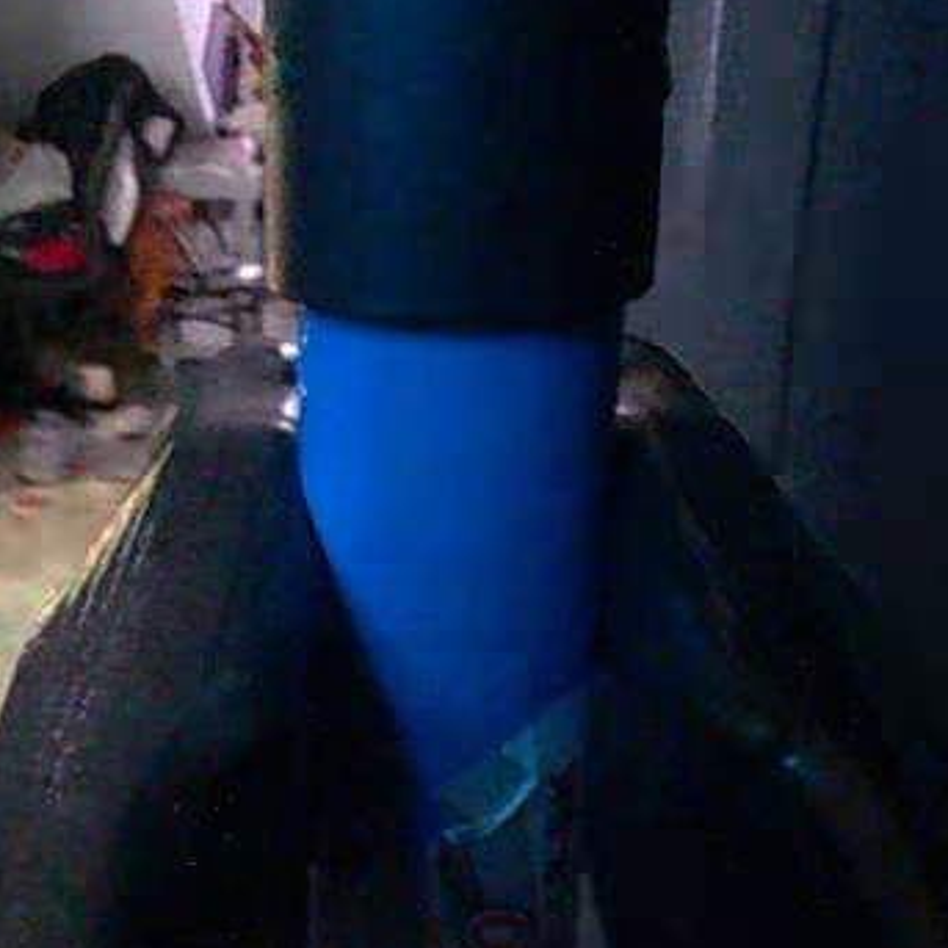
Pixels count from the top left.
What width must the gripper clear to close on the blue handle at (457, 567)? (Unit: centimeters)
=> About 1.6 cm
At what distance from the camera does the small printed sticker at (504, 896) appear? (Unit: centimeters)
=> About 7.3 cm
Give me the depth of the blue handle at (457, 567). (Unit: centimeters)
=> About 6.6 cm
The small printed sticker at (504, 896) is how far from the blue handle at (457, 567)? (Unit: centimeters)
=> About 2.5 cm
